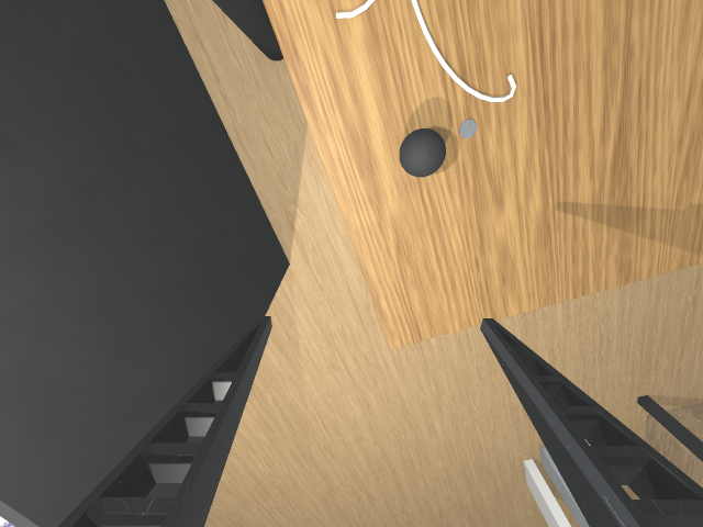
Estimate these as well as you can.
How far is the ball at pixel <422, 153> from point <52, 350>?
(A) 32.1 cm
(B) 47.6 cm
B

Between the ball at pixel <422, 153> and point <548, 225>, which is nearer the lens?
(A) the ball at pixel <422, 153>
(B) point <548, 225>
A

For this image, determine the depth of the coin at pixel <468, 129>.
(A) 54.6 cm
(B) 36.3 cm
B

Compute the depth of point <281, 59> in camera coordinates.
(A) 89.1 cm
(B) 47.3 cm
A

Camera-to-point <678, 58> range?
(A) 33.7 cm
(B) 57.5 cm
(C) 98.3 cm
A

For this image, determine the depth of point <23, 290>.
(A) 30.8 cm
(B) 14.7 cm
A

